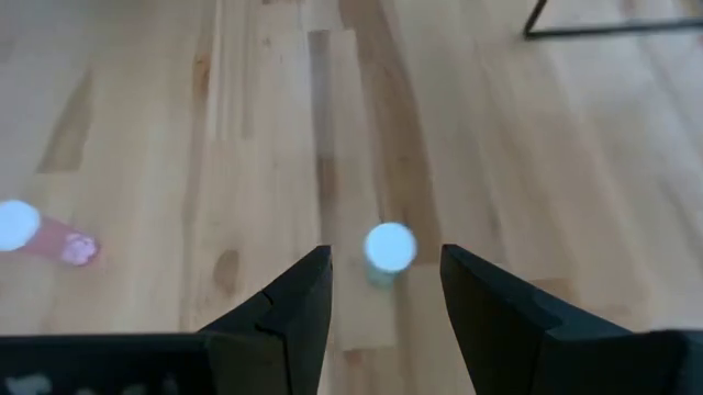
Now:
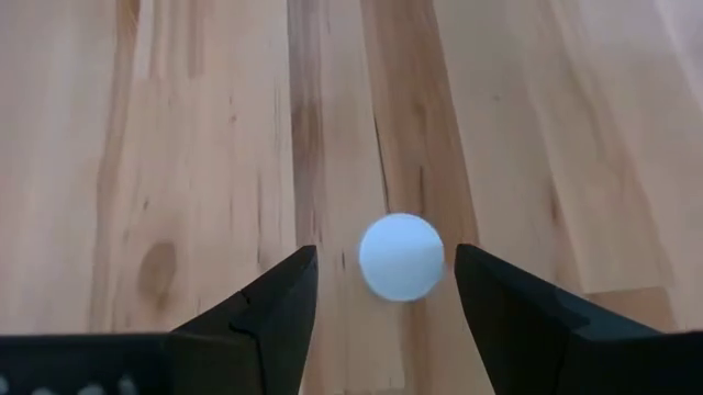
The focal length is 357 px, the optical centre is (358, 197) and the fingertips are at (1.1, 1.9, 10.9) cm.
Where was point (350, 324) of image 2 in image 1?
[357, 302]
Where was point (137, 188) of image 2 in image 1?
[210, 212]
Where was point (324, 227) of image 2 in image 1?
[338, 239]
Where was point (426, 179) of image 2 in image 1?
[408, 206]
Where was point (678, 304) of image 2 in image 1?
[580, 288]
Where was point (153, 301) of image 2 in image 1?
[223, 290]
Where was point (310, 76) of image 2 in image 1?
[327, 138]
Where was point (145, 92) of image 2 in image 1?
[214, 150]
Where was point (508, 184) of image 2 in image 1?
[462, 207]
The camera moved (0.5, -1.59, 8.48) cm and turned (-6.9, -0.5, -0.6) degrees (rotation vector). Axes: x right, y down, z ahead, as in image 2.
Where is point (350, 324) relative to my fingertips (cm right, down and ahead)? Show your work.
Same point in image 1: (357, 302)
Lens distortion: small
Corrected for the turn = (357, 302) rotated by (6.9, 0.5, 0.6) degrees = (359, 257)
Parallax in y = 257 - 324 = -67 px
Pixels from centre = 257 - 197 = 60 px
Depth = (focal length * move down - pixels from centre * move ahead) / parallax = (357 * (-1.59) - 60 * 8.48) / (-67) = (-567.63 - 508.8) / (-67) = -1076.43 / (-67) = 16.1 cm
Right of the camera = (x - centre x) * depth / focal length = (350 - 358) * 16.1 / 357 = -0.4 cm
Down from the camera = (y - centre y) * depth / focal length = (324 - 197) * 16.1 / 357 = 5.7 cm
From the fingertips = (right, down, depth) - fingertips = (-0.4, 5.7, 16.1) - (1.1, 1.9, 10.9) = (-1.5, 3.8, 5.2) cm
If I closed now, would that point be between the fingertips? no
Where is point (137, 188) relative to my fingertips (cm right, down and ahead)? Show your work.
Same point in image 1: (210, 212)
Lens distortion: small
Corrected for the turn = (210, 212) rotated by (6.9, 0.5, 0.6) degrees = (213, 167)
Parallax in x = 213 - 137 = 76 px
Pixels from centre = 213 - 358 = -145 px
Depth = (focal length * move right - pixels from centre * move ahead) / parallax = (357 * 0.5 - (-145) * 8.48) / 76 = (178.5 - (-1229.6)) / 76 = 1408.1 / 76 = 18.5 cm
Right of the camera = (x - centre x) * depth / focal length = (137 - 358) * 18.5 / 357 = -11.5 cm
Down from the camera = (y - centre y) * depth / focal length = (188 - 197) * 18.5 / 357 = -0.5 cm
From the fingertips = (right, down, depth) - fingertips = (-11.5, -0.5, 18.5) - (1.1, 1.9, 10.9) = (-12.6, -2.4, 7.6) cm
If I closed now, would that point be between the fingertips? no
